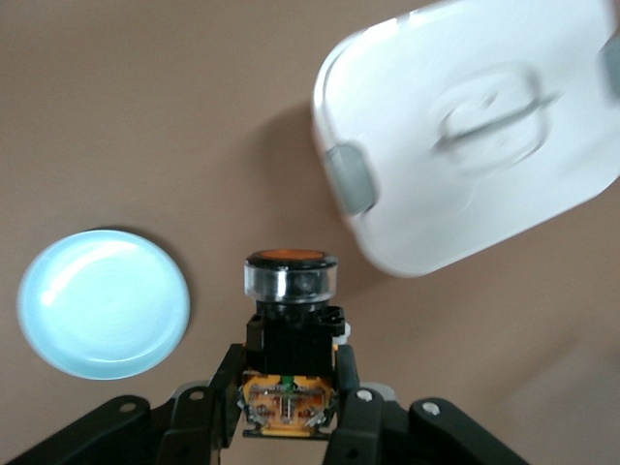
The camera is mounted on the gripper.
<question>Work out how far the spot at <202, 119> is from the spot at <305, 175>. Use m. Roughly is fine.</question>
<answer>0.14 metres</answer>
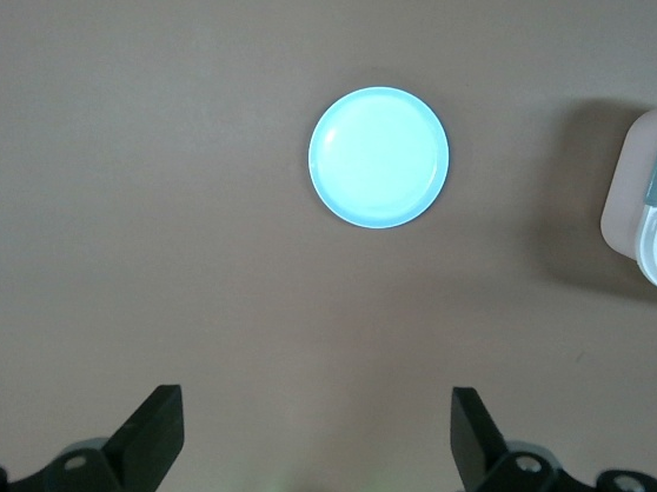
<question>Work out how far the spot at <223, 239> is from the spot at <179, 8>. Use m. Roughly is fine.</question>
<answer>0.31 metres</answer>
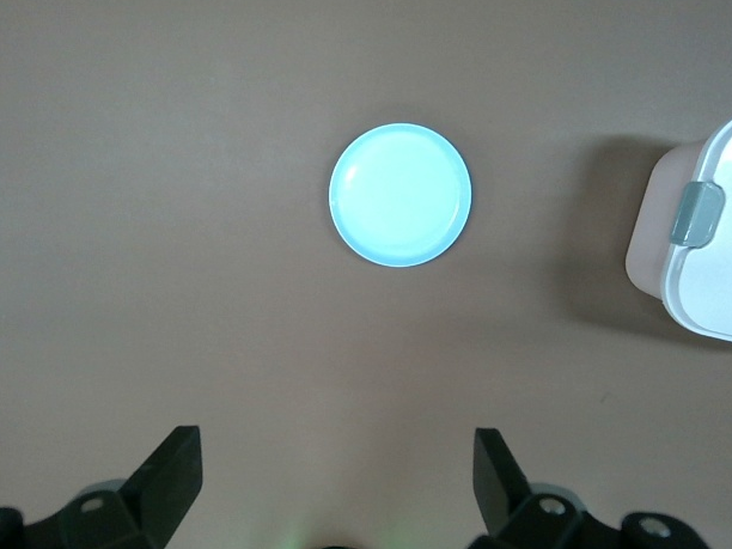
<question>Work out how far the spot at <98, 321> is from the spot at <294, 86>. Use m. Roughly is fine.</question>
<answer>0.44 metres</answer>
